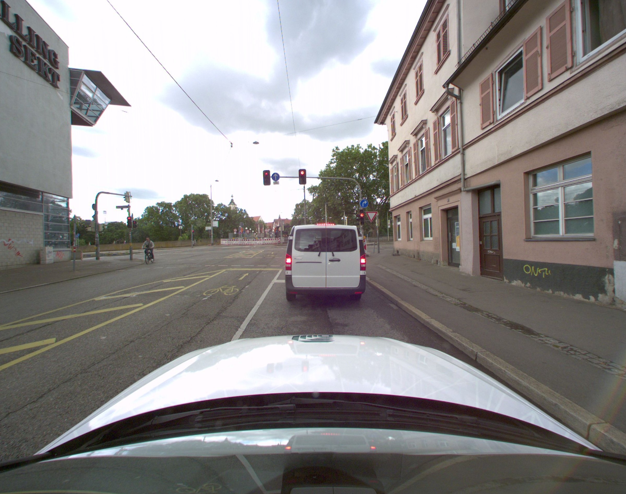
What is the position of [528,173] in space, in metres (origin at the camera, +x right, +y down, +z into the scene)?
(5.83, -1.97, 6.86)

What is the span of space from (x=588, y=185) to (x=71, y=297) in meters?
12.8

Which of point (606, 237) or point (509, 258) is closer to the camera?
point (606, 237)

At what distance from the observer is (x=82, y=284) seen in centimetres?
926

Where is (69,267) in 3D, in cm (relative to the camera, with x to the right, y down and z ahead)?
(-1443, 116, 1467)

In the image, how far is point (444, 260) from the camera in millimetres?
11412

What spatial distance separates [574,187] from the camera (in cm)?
580

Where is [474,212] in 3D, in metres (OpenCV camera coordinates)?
(5.75, -1.23, 9.04)

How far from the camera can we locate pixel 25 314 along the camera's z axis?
17.4ft

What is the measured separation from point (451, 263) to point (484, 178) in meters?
4.06

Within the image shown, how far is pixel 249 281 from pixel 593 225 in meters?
8.93

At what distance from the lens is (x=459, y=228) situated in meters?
9.89

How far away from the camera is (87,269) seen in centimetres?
1386

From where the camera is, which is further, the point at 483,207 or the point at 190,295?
the point at 483,207

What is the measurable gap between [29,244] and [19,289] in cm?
1007

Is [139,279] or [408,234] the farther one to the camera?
[408,234]

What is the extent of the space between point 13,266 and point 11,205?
3505 millimetres

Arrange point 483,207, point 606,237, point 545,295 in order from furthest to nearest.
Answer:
point 483,207
point 545,295
point 606,237

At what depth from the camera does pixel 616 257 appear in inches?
194

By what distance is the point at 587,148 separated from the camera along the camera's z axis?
209 inches

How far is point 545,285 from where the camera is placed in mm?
6405

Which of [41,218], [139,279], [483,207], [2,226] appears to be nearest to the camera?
[483,207]

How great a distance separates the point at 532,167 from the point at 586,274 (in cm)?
285
